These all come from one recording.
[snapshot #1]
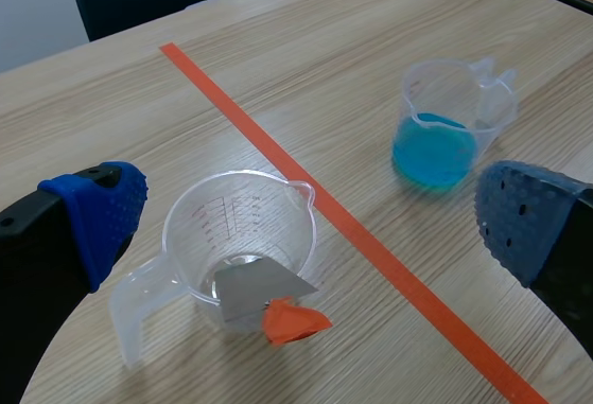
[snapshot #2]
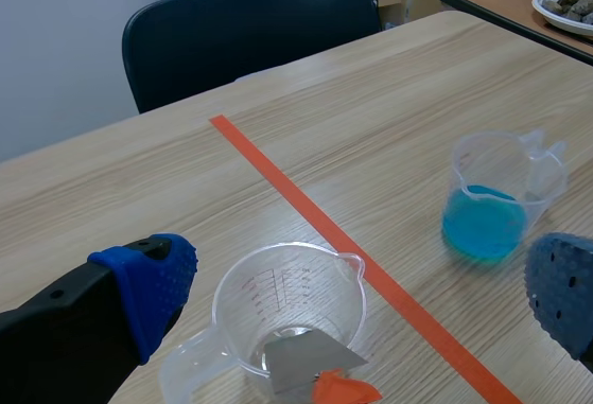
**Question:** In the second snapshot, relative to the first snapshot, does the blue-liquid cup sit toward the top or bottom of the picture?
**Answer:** Bottom.

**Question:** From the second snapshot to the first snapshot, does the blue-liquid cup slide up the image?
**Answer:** Yes.

